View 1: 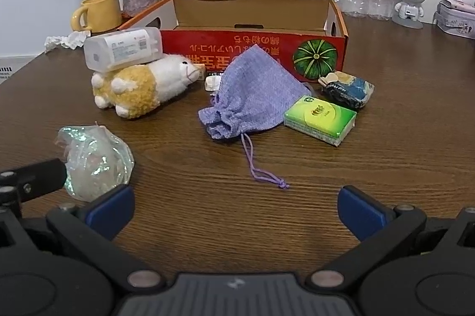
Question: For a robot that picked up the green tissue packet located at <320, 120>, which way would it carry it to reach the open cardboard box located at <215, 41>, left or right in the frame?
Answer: Left.

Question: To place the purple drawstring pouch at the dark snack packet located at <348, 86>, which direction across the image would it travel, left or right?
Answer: Right.

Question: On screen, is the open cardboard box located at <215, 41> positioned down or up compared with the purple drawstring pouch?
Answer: Up.

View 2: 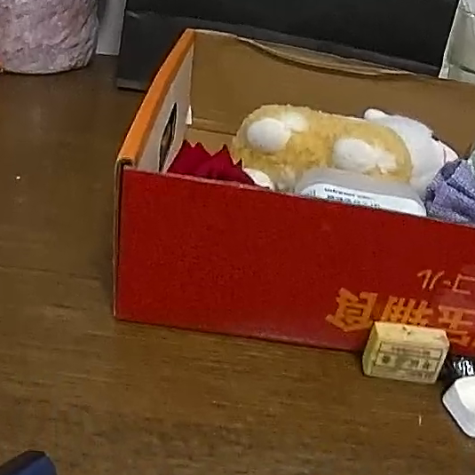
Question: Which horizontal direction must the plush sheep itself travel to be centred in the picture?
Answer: Left.

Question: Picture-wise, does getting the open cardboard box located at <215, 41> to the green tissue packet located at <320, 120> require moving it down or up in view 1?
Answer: Down.

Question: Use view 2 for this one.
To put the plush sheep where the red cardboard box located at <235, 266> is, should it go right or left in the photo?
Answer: Left.

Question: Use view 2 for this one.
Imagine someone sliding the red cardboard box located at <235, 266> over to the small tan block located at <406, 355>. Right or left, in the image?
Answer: Right.

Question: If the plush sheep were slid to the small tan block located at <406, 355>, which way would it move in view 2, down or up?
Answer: Down.

